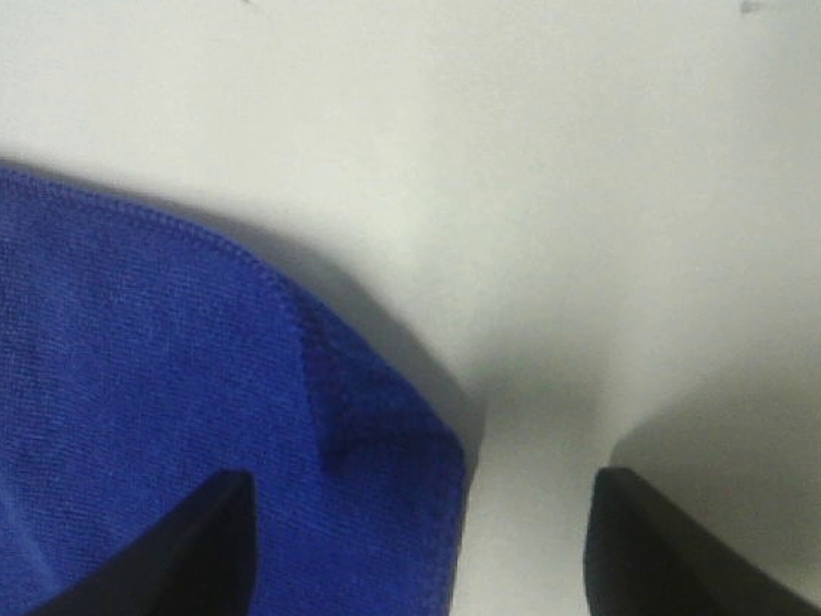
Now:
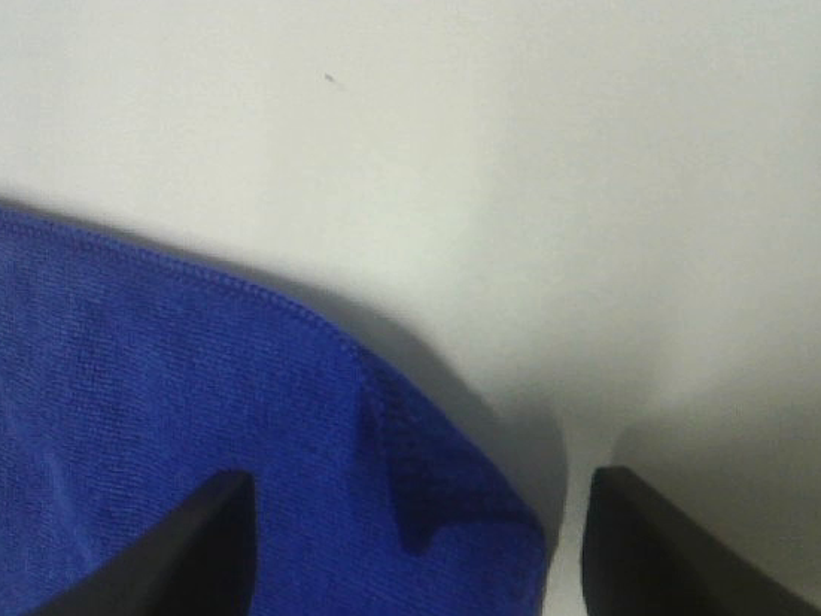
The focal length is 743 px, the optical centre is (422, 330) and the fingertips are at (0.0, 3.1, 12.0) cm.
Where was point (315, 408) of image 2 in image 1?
[237, 342]
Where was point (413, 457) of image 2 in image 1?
[333, 380]
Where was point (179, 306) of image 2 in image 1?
[94, 242]
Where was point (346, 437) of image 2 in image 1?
[270, 370]
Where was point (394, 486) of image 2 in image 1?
[317, 413]
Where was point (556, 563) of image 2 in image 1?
[477, 481]
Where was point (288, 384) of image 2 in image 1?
[209, 318]
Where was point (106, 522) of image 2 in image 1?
[26, 468]
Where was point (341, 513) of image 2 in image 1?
[267, 446]
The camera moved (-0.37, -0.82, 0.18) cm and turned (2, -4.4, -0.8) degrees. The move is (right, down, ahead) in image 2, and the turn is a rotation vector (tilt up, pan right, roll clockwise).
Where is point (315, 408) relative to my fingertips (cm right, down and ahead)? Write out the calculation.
In image 1: (237, 342)
Lens distortion: small
With the camera's turn undone = (237, 342) rotated by (-2, 4.4, 0.8) degrees = (296, 365)
Disparity in y = 365 - 408 = -43 px
Pixels from centre = 365 - 330 = 35 px
Depth = (focal length * move down - pixels from centre * move ahead) / disparity = (743 * (-0.82) - 35 * 0.18) / (-43) = (-609.26 - 6.3) / (-43) = -615.56 / (-43) = 14.3 cm
Right of the camera = (x - centre x) * depth / focal length = (315 - 422) * 14.3 / 743 = -2.1 cm
Down from the camera = (y - centre y) * depth / focal length = (408 - 330) * 14.3 / 743 = 1.5 cm
From the fingertips = (right, down, depth) - fingertips = (-2.1, 1.5, 14.3) - (0.0, 3.1, 12.0) = (-2.1, -1.6, 2.3) cm
Between the fingers? no
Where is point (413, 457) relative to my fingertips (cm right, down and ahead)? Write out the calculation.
In image 1: (333, 380)
Lens distortion: small
With the camera's turn undone = (333, 380) rotated by (-2, 4.4, 0.8) degrees = (389, 405)
Disparity in y = 405 - 457 = -52 px
Pixels from centre = 405 - 330 = 75 px
Depth = (focal length * move down - pixels from centre * move ahead) / disparity = (743 * (-0.82) - 75 * 0.18) / (-52) = (-609.26 - 13.5) / (-52) = -622.76 / (-52) = 12.0 cm
Right of the camera = (x - centre x) * depth / focal length = (413 - 422) * 12.0 / 743 = -0.1 cm
Down from the camera = (y - centre y) * depth / focal length = (457 - 330) * 12.0 / 743 = 2.1 cm
From the fingertips = (right, down, depth) - fingertips = (-0.1, 2.1, 12.0) - (0.0, 3.1, 12.0) = (-0.1, -1.0, 0.0) cm
Between the fingers? maybe
